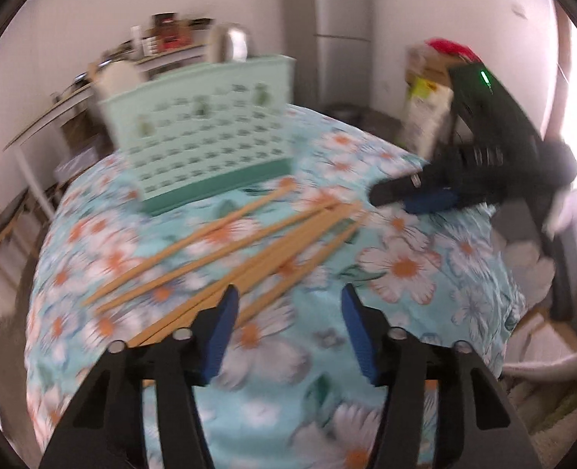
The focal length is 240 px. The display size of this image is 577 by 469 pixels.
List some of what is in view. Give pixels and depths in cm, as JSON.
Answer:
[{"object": "floral tablecloth", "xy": [404, 264], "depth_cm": 17.0}, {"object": "mint-green perforated utensil holder", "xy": [209, 141], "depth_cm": 21.5}, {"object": "cardboard box", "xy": [427, 103], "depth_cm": 110.1}]

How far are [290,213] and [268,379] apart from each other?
14.5cm

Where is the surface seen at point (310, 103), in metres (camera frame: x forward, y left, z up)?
(1.901, -0.202, 1.194)

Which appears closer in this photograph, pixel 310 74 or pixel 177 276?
pixel 177 276

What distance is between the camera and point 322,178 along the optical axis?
10.33 inches

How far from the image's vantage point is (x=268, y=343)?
13.2 cm

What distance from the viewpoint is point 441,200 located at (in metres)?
0.199

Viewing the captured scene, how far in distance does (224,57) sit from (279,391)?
0.259m

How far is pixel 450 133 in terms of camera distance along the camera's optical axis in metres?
1.337

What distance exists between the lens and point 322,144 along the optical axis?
0.318 meters

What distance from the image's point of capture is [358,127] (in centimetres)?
155.7

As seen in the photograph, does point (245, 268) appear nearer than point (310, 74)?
Yes

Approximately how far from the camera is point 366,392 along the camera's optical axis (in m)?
0.106

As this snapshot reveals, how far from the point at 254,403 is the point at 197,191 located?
0.215 m

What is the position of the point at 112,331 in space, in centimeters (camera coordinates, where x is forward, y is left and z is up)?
(13.0, 13.4, -7.4)

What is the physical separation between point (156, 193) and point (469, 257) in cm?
32.1

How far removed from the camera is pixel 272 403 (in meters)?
0.106

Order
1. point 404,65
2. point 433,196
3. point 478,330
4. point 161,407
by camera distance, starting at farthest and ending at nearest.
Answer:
1. point 404,65
2. point 433,196
3. point 478,330
4. point 161,407
